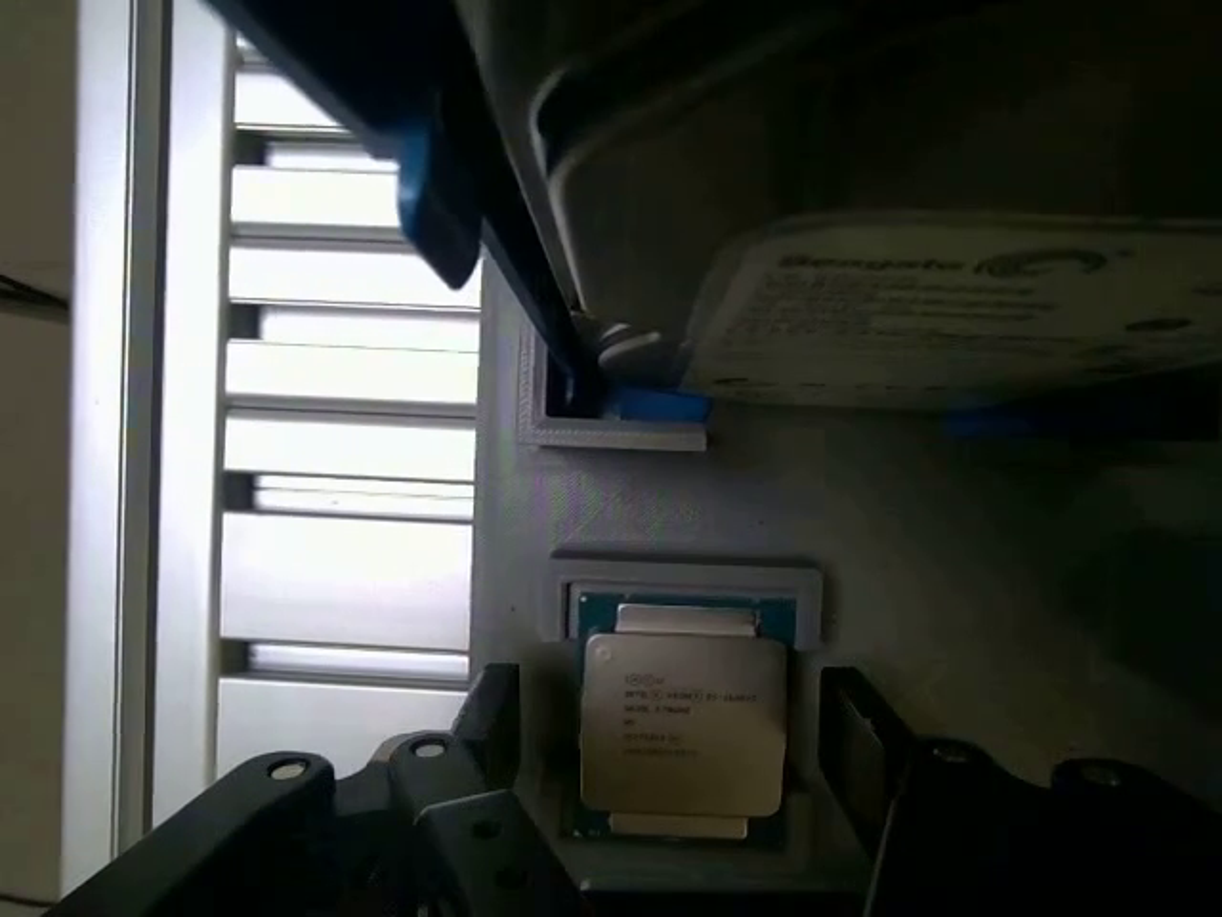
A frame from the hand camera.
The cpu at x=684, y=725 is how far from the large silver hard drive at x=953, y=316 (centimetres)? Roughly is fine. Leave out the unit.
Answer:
11
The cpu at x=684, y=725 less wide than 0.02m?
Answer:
no
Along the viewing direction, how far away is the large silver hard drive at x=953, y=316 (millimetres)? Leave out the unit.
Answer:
65
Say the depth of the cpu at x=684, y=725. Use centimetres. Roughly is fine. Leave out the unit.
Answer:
15
